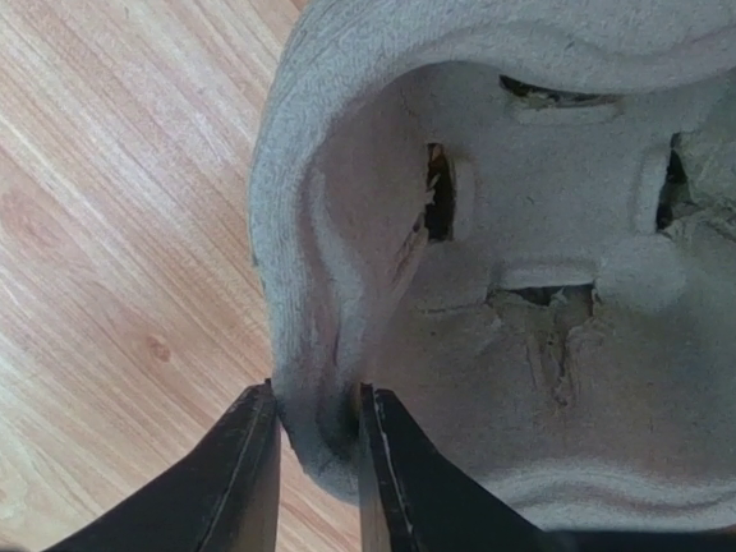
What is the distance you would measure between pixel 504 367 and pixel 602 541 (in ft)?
0.458

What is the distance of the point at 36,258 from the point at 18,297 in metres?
0.015

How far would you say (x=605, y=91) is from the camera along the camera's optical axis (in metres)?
0.125

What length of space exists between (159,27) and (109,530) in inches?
5.28

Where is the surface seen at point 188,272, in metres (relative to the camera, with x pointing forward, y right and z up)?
(0.219, -0.048, 0.001)

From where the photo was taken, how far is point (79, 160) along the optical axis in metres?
0.203

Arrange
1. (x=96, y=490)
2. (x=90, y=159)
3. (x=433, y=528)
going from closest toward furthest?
1. (x=433, y=528)
2. (x=90, y=159)
3. (x=96, y=490)

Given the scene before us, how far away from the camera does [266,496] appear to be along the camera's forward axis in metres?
0.119

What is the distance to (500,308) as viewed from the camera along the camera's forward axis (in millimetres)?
184

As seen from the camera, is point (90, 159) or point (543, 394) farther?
point (90, 159)

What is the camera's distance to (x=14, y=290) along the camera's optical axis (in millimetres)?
223

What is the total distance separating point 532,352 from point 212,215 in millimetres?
88

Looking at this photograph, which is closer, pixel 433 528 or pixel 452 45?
pixel 433 528

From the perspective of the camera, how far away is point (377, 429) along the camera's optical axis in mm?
116

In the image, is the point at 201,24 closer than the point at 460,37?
No

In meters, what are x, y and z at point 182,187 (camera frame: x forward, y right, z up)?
(0.206, -0.047, 0.022)

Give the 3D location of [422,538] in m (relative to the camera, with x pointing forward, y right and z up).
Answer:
(0.079, 0.005, -0.025)

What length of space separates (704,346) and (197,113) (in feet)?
0.403

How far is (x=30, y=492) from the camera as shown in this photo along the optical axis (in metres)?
0.266

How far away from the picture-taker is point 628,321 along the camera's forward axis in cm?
17.9

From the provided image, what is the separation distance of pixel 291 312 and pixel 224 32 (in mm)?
87

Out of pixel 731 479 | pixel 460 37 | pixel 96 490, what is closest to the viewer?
pixel 460 37

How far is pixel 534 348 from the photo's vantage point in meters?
0.176
